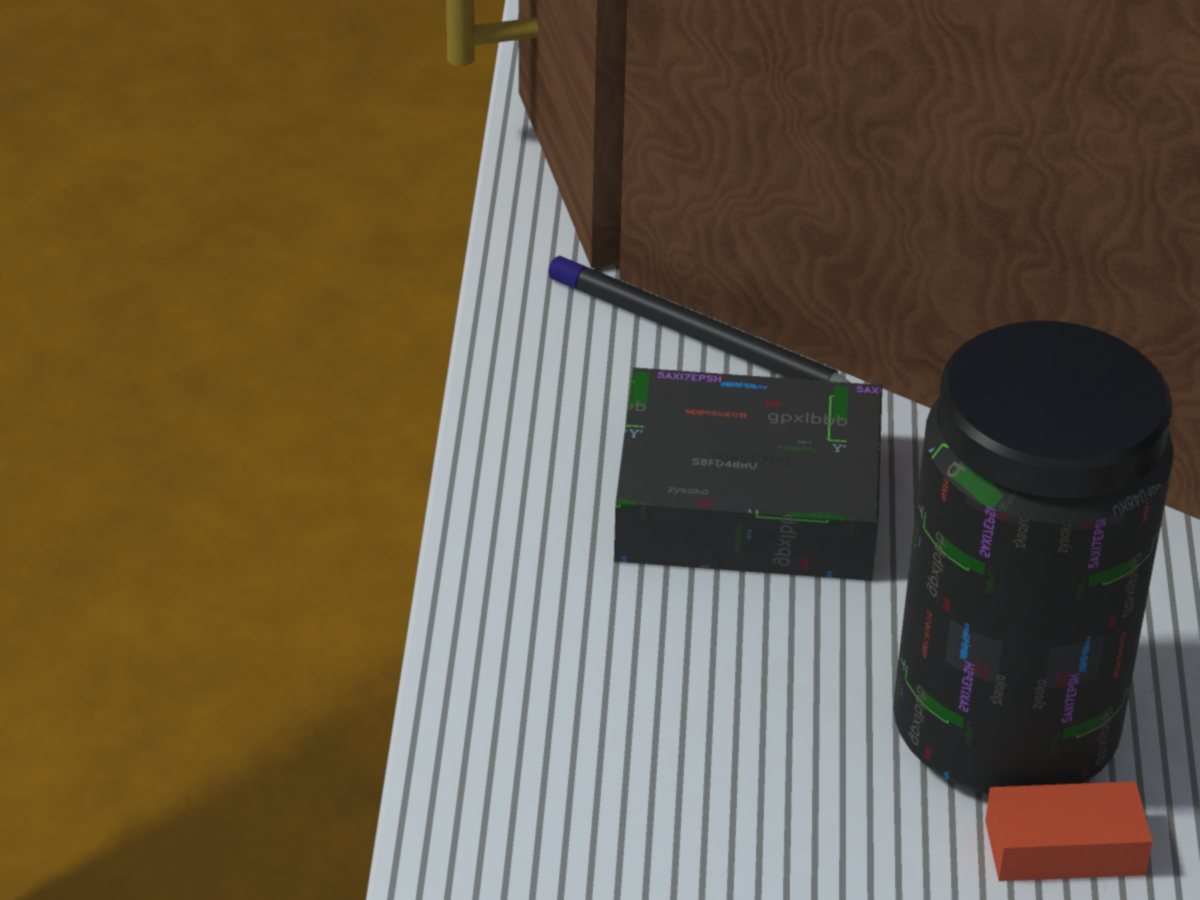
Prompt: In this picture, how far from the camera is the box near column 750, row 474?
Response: ~1037 mm

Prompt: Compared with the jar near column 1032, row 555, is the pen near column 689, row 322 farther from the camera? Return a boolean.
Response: true

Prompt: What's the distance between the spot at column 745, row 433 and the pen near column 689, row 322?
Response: ~90 mm

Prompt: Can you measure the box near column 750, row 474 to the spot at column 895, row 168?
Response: ~118 mm

